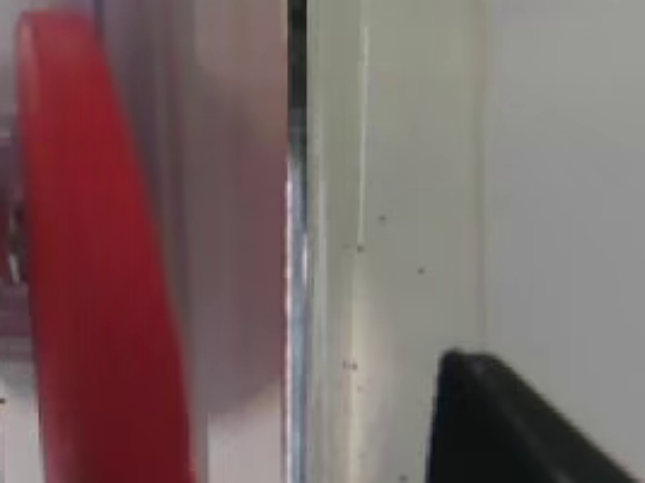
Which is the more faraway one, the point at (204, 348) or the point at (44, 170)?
point at (204, 348)
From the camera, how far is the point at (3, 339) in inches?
7.1
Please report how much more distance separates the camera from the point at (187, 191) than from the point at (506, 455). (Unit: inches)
2.9
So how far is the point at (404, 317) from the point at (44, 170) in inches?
3.6
